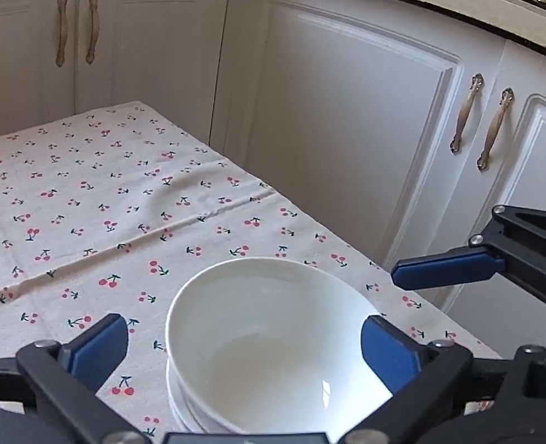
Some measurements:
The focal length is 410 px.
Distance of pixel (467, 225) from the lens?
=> Somewhere near 26.5 inches.
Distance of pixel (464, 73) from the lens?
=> 23.5 inches, roughly.
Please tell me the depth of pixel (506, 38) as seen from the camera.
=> The depth is 20.3 inches.
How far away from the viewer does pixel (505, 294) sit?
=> That's 25.5 inches.
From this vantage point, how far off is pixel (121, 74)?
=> Roughly 31.6 inches.
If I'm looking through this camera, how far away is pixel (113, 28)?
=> 28.5 inches or so.
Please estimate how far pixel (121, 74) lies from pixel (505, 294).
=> That's roughly 34.2 inches.
